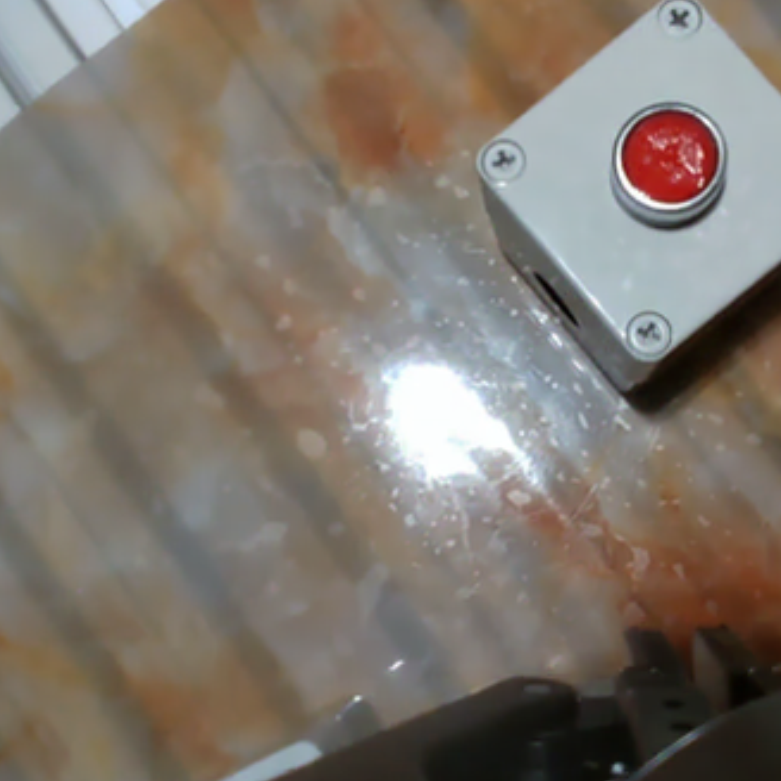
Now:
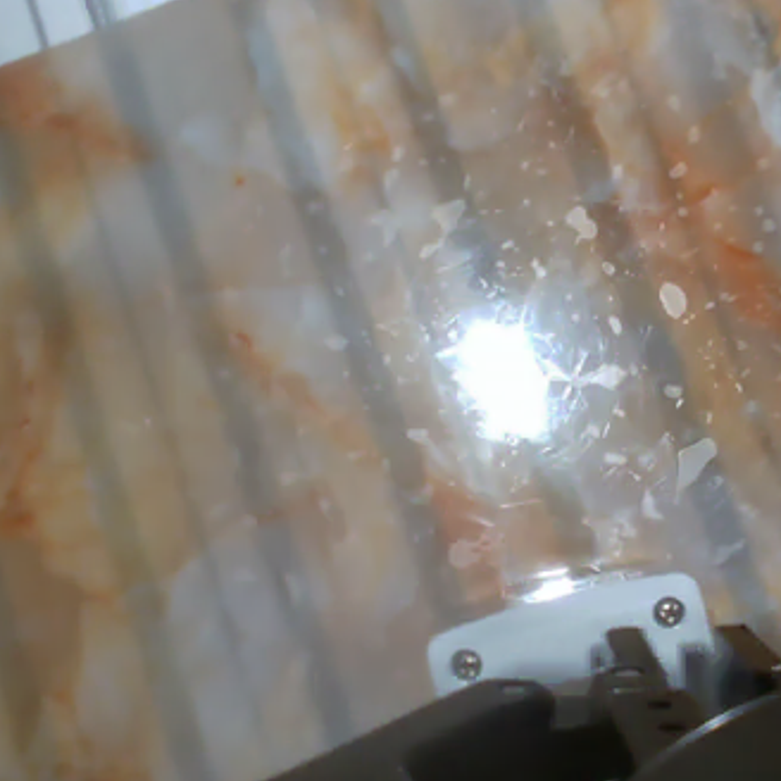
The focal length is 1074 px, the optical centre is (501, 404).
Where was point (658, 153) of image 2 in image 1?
[261, 312]
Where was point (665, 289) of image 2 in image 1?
[302, 436]
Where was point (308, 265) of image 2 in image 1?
out of view
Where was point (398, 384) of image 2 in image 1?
[81, 599]
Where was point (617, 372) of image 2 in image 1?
[279, 526]
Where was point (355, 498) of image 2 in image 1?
[69, 718]
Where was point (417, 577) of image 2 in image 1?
[145, 775]
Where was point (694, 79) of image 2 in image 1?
[275, 234]
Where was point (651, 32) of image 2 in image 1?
[225, 202]
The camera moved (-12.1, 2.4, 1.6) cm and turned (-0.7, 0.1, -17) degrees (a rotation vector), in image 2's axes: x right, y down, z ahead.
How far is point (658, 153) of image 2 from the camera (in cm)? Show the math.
Same point in image 1: (261, 312)
Lens distortion: small
With the camera's turn undone = (261, 312) rotated by (0.7, -0.1, 17) degrees = (298, 232)
Disparity in x = 298 - 658 = -360 px
Pixels from centre = 298 - 501 = -203 px
Depth = (focal length * move right - pixels from centre * move ahead) / disparity = (1074 * (-12.1) - (-203) * 1.6) / (-360) = (-12995.4 - (-324.8)) / (-360) = -12670.6 / (-360) = 35.2 cm
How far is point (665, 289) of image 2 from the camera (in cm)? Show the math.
Same point in image 1: (302, 436)
Lens distortion: small
With the camera's turn undone = (302, 436) rotated by (0.7, -0.1, 17) degrees = (301, 363)
Disparity in x = 301 - 665 = -364 px
Pixels from centre = 301 - 501 = -200 px
Depth = (focal length * move right - pixels from centre * move ahead) / disparity = (1074 * (-12.1) - (-200) * 1.6) / (-364) = (-12995.4 - (-320)) / (-364) = -12675.4 / (-364) = 34.8 cm
